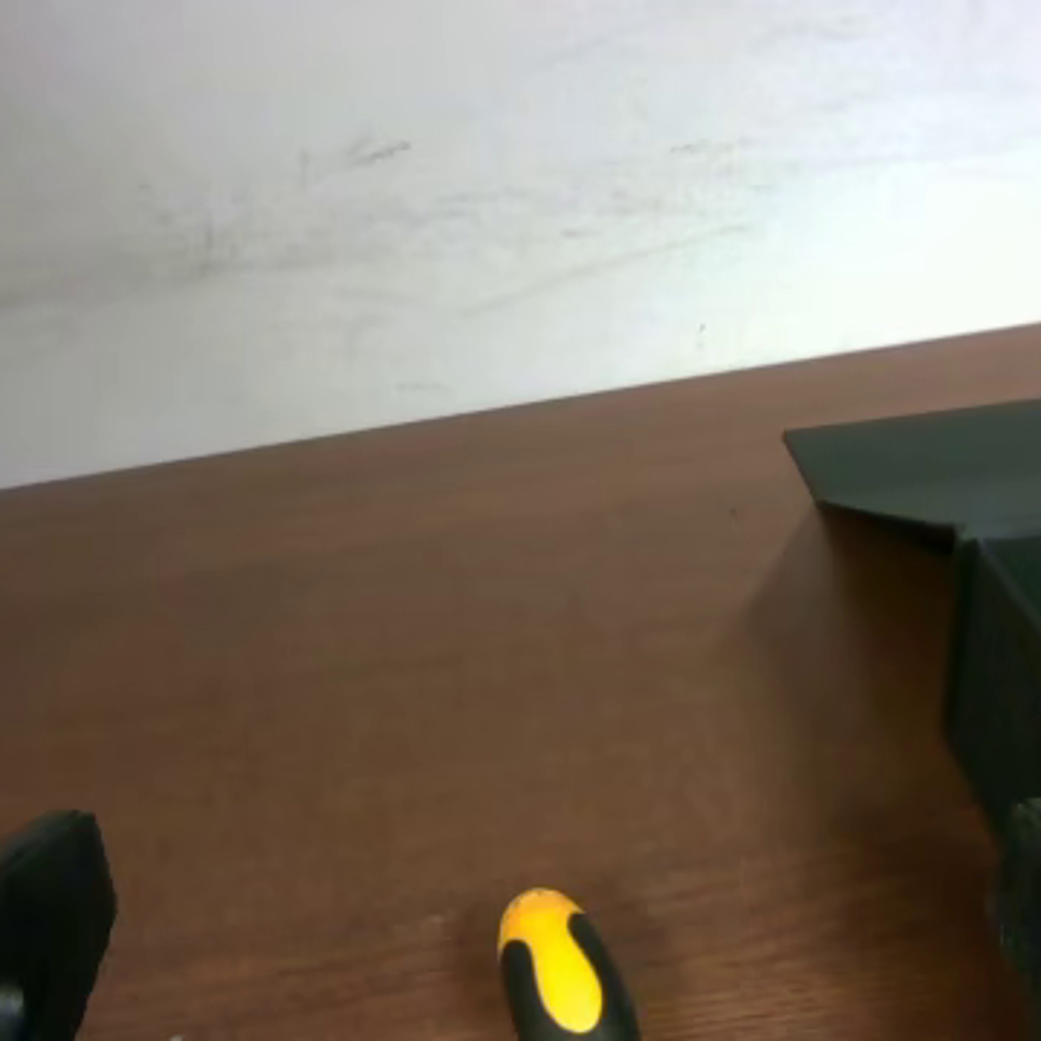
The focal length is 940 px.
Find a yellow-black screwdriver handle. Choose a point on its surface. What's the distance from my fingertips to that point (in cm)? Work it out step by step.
Where the fingertips would meet: pixel (548, 854), depth ~ 9.5 cm
Yellow-black screwdriver handle: pixel (565, 993), depth ~ 23.3 cm
Forward = object depth - fingertip depth = 23.3 - 9.5 = 13.8 cm
Right of the fingertips ~ 0.3 cm
Down from the fingertips ~ 8.4 cm
Total distance = sqrt(forward**2 + right**2 + down**2) = sqrt(13.8**2 + 0.3**2 + 8.4**2) = 16.2 cm
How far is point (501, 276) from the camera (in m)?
0.592
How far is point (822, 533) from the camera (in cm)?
45.1
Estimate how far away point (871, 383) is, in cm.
59.0
